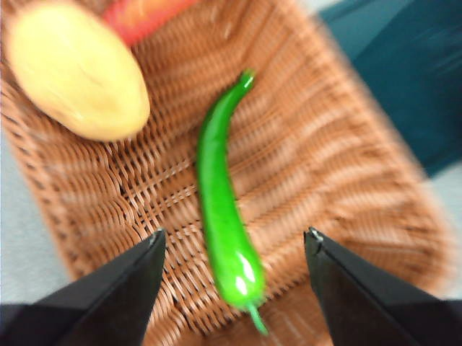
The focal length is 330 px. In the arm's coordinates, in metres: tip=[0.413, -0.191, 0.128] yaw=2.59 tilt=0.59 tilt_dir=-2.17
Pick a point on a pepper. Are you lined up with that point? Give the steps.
Pepper: at (221, 210)
Spot straight below the gripper: (233, 243)
Gap right in the image ≈ -0.007 m
Gap up in the image ≈ 0.021 m
Image right, in the arm's axes = (cos(yaw), sin(yaw)) = (cos(2.59), sin(2.59)) = (-0.852, 0.524)
Image up, in the arm's axes = (-sin(yaw), cos(yaw)) = (-0.524, -0.852)
Move = gap right × image right + gap up × image up = -0.007 × (-0.852, 0.524) + 0.021 × (-0.524, -0.852) = (-0.005, -0.022) m
New position = tip + move = (0.413, -0.191) + (-0.005, -0.022) = (0.408, -0.213) m
Distance to move = √((-0.005)² + (-0.022)²) = 0.023 m
Lined up (within 0.02 m)? 0.023 ≥ 0.02, so no
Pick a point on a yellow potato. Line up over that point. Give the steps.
Yellow potato: at (76, 73)
Spot straight below the gripper: (233, 243)
Gap right in the image ≈ -0.090 m
Gap up in the image ≈ 0.096 m
Image right, in the arm's axes = (cos(yaw), sin(yaw)) = (cos(2.59), sin(2.59)) = (-0.852, 0.524)
Image up, in the arm's axes = (-sin(yaw), cos(yaw)) = (-0.524, -0.852)
Move = gap right × image right + gap up × image up = -0.090 × (-0.852, 0.524) + 0.096 × (-0.524, -0.852) = (0.026, -0.129) m
New position = tip + move = (0.413, -0.191) + (0.026, -0.129) = (0.439, -0.320) m
Distance to move = √(0.026² + (-0.129)²) = 0.132 m
Lined up before moving (within 0.02 m)? 0.132 ≥ 0.02, so no
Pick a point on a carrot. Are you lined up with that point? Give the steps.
Carrot: at (140, 12)
Spot straight below the gripper: (233, 243)
Gap right in the image ≈ -0.064 m
Gap up in the image ≈ 0.160 m
Image right, in the arm's axes = (cos(yaw), sin(yaw)) = (cos(2.59), sin(2.59)) = (-0.852, 0.524)
Image up, in the arm's axes = (-sin(yaw), cos(yaw)) = (-0.524, -0.852)
Move = gap right × image right + gap up × image up = -0.064 × (-0.852, 0.524) + 0.160 × (-0.524, -0.852) = (-0.029, -0.170) m
New position = tip + move = (0.413, -0.191) + (-0.029, -0.170) = (0.384, -0.361) m
Distance to move = √((-0.029)² + (-0.170)²) = 0.172 m
Lined up (within 0.02 m)? 0.172 ≥ 0.02, so no
